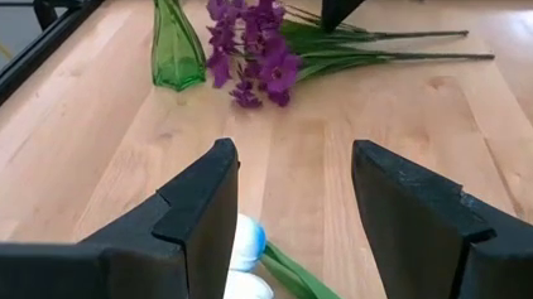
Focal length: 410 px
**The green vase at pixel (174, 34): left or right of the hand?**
Left

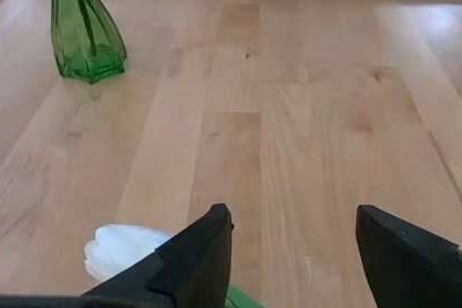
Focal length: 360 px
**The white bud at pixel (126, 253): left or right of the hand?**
Left

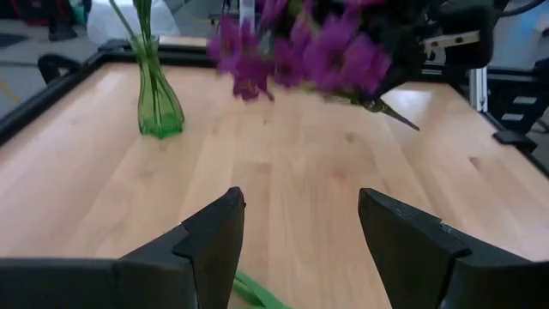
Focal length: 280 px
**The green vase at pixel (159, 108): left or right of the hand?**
Left

